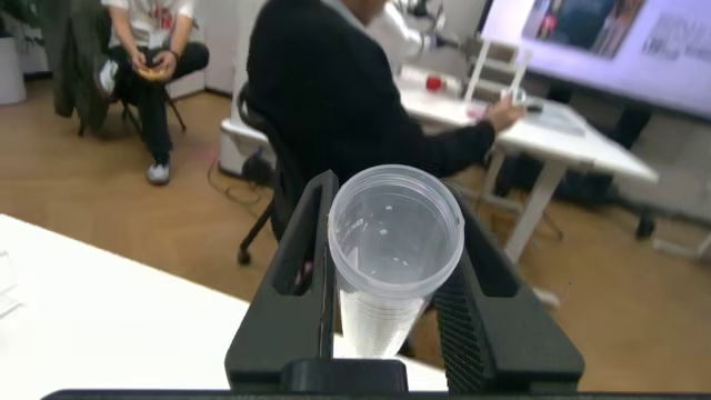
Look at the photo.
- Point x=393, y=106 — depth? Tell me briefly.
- The camera sees point x=393, y=106 at a depth of 2.3 ft.
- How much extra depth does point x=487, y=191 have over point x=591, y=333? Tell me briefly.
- From the camera, point x=487, y=191 is more distant than point x=591, y=333 by 3.3 ft.
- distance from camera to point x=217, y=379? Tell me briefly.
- The estimated depth of point x=217, y=379 from the camera is 1.1 ft.
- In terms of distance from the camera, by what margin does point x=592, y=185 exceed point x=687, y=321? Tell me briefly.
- Point x=592, y=185 is farther from the camera than point x=687, y=321 by 3.1 ft.
